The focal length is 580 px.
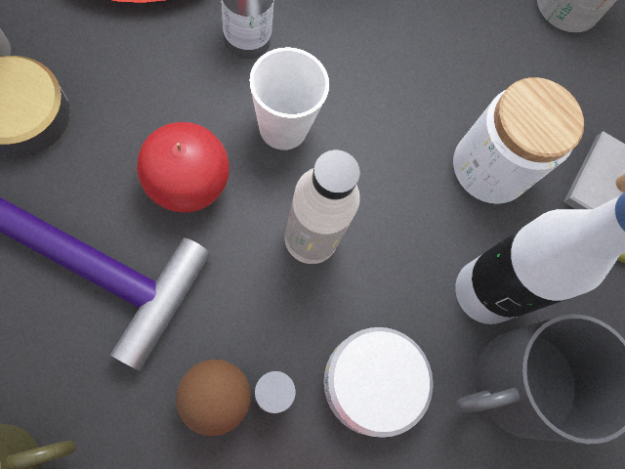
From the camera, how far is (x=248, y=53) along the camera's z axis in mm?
560

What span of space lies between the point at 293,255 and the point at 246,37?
207 mm

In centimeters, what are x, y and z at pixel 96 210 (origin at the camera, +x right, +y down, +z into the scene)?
(-18.9, -2.1, 50.8)

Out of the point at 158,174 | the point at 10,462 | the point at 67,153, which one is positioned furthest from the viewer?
the point at 67,153

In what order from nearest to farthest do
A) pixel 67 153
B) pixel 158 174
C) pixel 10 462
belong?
pixel 10 462, pixel 158 174, pixel 67 153

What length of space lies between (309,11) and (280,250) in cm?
25.5

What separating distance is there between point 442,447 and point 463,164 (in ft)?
0.810

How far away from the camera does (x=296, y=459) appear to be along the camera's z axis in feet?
1.532

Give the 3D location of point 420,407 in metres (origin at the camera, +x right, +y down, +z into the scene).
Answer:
(0.085, 0.136, 0.455)

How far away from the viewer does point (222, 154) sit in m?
0.479

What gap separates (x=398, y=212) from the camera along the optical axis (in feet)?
1.770

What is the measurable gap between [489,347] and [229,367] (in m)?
0.223

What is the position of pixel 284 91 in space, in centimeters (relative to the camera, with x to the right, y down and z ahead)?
(-2.5, -13.1, 53.2)

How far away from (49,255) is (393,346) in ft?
0.947

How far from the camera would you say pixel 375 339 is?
0.467m

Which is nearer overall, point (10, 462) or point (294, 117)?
point (10, 462)

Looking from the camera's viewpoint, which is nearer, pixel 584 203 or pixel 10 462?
pixel 10 462

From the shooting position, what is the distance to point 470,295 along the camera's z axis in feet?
1.619

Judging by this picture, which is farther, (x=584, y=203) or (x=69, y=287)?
(x=584, y=203)

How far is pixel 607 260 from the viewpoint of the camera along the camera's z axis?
355 millimetres

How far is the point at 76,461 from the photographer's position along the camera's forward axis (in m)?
0.449

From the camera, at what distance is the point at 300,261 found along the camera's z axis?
20.28 inches

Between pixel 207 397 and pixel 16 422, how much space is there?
0.161 meters
